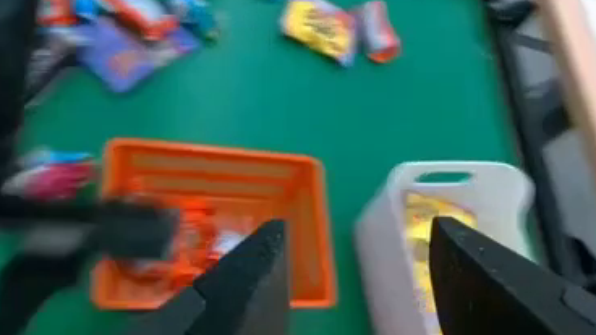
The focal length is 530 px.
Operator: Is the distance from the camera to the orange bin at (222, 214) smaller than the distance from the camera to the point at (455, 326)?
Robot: No
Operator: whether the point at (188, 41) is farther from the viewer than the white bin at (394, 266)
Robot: Yes
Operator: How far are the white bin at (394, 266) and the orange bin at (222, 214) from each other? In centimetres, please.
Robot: 13.5
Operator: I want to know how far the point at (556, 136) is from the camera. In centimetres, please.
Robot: 59.3
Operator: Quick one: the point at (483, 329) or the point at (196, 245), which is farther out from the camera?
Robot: point at (196, 245)
